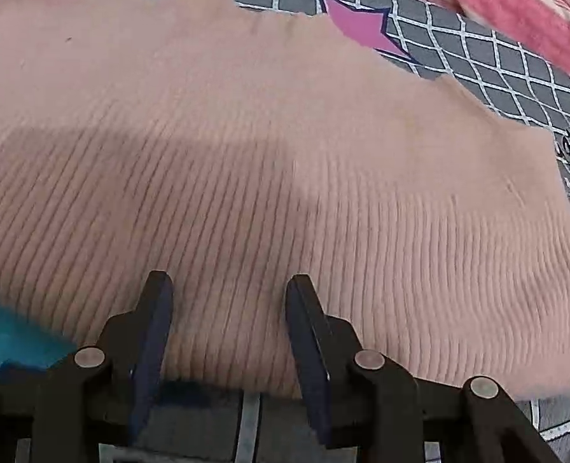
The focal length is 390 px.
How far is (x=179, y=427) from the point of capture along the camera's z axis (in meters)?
0.107

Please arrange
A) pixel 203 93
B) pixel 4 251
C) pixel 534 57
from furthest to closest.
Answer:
pixel 534 57, pixel 203 93, pixel 4 251

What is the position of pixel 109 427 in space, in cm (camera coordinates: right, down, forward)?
(-3.2, 3.9, 6.3)

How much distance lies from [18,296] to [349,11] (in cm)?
36.8

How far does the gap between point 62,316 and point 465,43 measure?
0.441 meters

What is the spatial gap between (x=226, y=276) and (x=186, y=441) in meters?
0.055

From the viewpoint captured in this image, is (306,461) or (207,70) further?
(207,70)

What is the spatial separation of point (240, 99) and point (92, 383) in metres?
0.143

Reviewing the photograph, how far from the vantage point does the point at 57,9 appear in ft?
0.589

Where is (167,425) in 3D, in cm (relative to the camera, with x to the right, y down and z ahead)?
(-3.3, 6.0, 10.6)

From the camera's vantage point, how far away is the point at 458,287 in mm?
140

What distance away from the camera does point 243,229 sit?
0.135 metres

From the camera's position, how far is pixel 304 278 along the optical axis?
0.118m

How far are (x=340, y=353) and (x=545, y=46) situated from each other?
1.681 feet

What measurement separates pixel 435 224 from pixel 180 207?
0.101 metres

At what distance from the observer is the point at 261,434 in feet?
0.368

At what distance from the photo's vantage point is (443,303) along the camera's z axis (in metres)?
0.135

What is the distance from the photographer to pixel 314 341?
94mm

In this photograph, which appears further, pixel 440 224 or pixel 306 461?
pixel 440 224

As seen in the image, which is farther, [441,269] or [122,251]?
[441,269]

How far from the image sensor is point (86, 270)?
11.0 centimetres

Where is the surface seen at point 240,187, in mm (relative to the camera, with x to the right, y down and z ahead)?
(-16, -16, 143)

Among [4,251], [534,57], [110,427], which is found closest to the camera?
[110,427]
